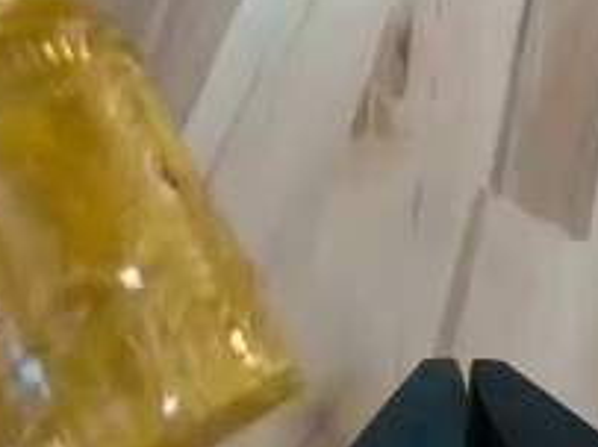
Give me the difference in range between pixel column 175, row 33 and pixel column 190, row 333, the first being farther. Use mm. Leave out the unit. 94
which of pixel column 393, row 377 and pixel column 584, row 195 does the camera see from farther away pixel column 584, row 195
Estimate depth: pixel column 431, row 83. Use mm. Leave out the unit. 305
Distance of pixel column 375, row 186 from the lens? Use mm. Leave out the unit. 283
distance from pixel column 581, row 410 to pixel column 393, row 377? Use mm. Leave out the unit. 65
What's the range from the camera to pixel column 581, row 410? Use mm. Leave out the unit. 285
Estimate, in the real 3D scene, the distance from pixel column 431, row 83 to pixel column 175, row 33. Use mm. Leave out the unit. 83
